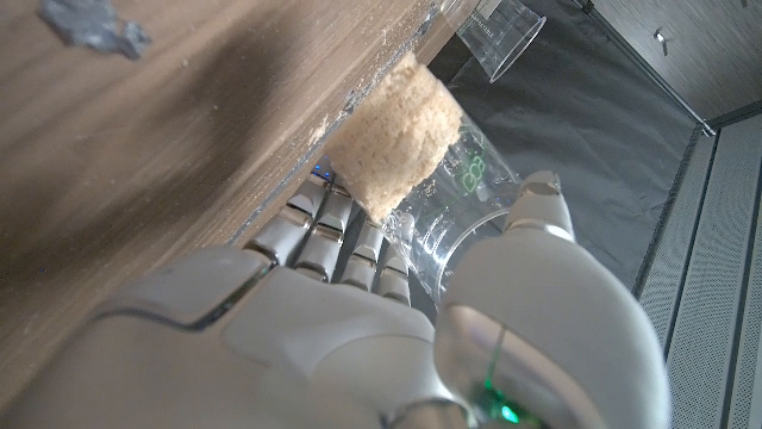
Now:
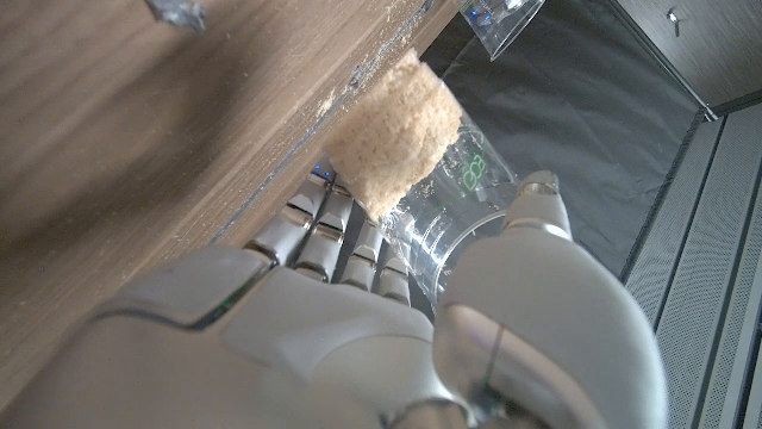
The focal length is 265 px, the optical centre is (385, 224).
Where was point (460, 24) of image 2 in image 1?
[457, 48]
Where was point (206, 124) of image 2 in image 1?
[167, 166]
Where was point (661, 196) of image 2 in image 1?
[666, 212]
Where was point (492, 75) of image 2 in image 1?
[490, 95]
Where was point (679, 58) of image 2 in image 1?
[669, 76]
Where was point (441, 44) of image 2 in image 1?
[437, 68]
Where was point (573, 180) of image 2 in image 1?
[576, 198]
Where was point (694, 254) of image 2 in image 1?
[701, 269]
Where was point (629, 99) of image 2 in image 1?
[626, 116]
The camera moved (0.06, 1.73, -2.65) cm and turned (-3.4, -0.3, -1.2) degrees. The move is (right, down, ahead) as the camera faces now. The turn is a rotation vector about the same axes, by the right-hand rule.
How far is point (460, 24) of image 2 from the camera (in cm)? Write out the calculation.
Match in image 1: (457, 48)
Lens distortion: small, but non-square pixels can throw off triangulation
Estimated depth: about 71.1 cm
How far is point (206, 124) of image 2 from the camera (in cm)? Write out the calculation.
Match in image 1: (167, 166)
Lens distortion: small, but non-square pixels can throw off triangulation
Estimated depth: about 14.5 cm
